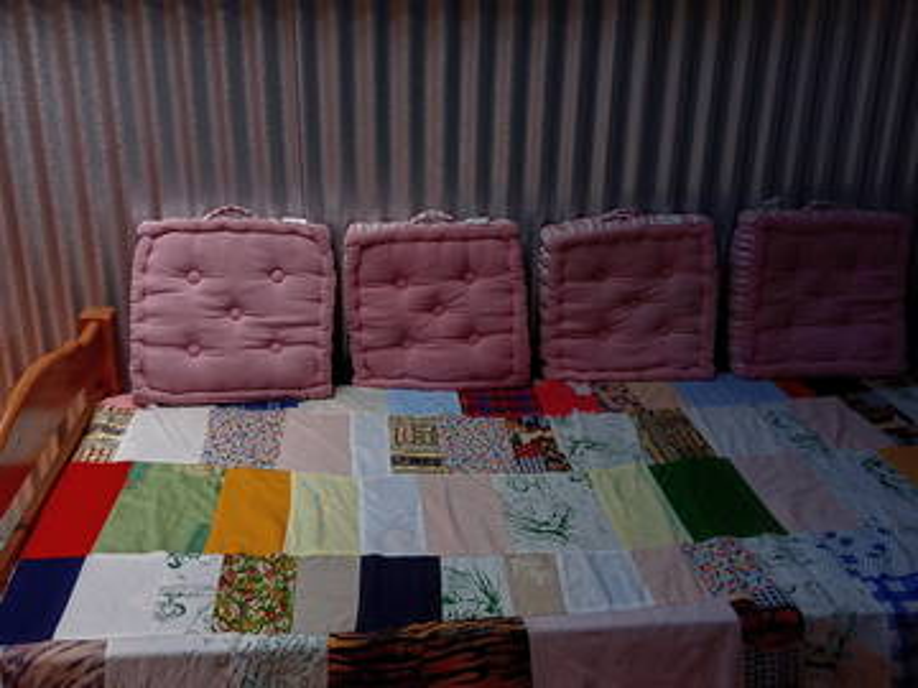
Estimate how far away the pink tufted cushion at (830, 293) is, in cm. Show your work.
Endpoints: (729, 294), (906, 294)
Real size ~ 41.8 cm
Size in pixels = 906 - 729 = 177 px
Focal length ~ 960 px
Distance from the camera = focal length * real size / size in pixels = 960 * 41.8 / 177 = 226.7 cm
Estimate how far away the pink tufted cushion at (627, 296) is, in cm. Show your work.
Endpoints: (538, 295), (718, 295)
Real size ~ 40.7 cm
Size in pixels = 718 - 538 = 180 px
Distance from the camera = focal length * real size / size in pixels = 960 * 40.7 / 180 = 217.1 cm
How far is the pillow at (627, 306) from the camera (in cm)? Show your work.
Endpoints: (537, 295), (718, 295)
Real size ~ 40.8 cm
Size in pixels = 718 - 537 = 181 px
Distance from the camera = focal length * real size / size in pixels = 960 * 40.8 / 181 = 216.4 cm
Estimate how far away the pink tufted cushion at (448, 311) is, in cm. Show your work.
Endpoints: (342, 300), (527, 300)
Real size ~ 40.8 cm
Size in pixels = 527 - 342 = 185 px
Distance from the camera = focal length * real size / size in pixels = 960 * 40.8 / 185 = 211.7 cm
